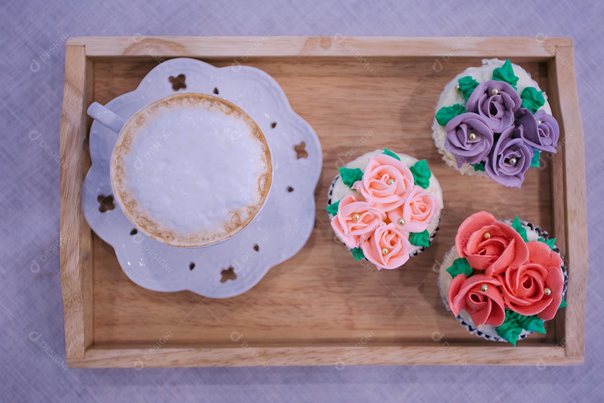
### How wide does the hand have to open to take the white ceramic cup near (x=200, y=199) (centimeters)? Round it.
9 cm

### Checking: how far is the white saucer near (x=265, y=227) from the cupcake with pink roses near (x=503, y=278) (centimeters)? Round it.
15 cm

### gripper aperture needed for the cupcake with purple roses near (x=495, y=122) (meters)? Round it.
0.07 m

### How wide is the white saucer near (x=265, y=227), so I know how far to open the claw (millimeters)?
161 mm

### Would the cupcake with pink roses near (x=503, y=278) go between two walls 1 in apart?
Nope

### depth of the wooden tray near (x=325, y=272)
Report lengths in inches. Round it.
15 in

